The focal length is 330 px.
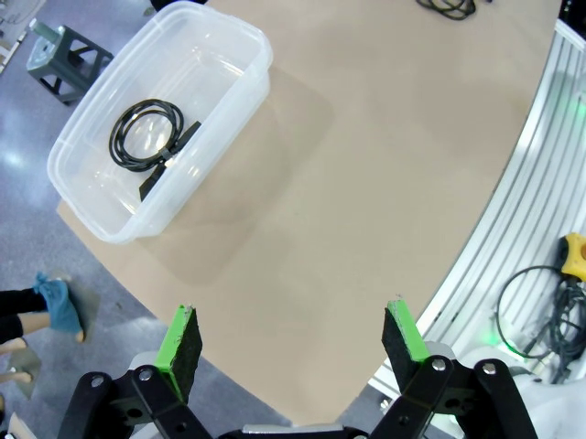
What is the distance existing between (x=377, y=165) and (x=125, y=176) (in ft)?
1.28

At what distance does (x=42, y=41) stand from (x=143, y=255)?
1.70 metres

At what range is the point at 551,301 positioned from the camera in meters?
0.52

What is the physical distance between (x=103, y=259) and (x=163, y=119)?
25.0 centimetres

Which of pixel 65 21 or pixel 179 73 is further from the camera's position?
pixel 65 21

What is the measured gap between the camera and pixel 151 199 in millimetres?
363

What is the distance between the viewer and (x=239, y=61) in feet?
1.54

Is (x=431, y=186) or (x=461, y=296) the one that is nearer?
(x=431, y=186)

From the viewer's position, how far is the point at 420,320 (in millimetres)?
551

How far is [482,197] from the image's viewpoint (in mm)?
421

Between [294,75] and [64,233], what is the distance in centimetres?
164.3

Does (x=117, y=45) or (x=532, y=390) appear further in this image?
(x=117, y=45)

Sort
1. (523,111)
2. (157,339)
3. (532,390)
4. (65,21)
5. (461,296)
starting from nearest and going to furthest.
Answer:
(532,390)
(523,111)
(461,296)
(157,339)
(65,21)

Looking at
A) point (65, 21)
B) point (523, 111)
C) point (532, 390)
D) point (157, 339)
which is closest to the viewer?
point (532, 390)

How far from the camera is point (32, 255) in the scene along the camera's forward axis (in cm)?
153.9

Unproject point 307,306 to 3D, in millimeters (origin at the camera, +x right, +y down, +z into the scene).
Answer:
(21, 109, 436)

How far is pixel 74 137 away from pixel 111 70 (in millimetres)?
114

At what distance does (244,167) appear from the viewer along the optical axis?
471 millimetres

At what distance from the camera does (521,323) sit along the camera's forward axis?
0.52m

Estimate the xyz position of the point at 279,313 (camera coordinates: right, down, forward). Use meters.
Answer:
(-0.016, 0.119, 0.440)

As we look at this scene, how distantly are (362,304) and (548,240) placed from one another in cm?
44.9

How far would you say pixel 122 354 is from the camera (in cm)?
140.5

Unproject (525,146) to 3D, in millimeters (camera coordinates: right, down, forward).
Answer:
(487, -166, 558)
